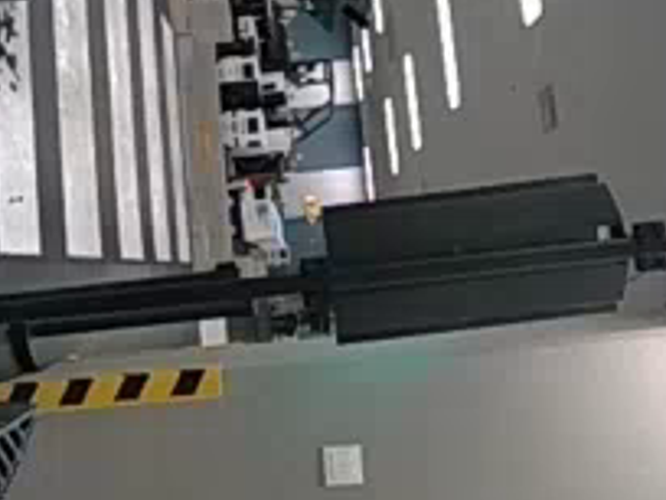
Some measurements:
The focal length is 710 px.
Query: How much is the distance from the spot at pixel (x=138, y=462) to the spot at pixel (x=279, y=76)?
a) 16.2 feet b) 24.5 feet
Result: a
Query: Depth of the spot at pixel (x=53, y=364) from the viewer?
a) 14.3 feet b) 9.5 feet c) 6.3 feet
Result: b
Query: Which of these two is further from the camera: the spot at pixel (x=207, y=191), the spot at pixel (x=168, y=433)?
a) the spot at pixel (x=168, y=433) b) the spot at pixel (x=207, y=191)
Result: b
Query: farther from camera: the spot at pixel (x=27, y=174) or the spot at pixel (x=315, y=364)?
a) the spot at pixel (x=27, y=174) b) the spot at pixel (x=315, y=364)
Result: a
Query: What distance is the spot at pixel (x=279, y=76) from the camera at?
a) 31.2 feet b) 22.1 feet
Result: b
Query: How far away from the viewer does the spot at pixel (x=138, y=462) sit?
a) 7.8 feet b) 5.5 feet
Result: a
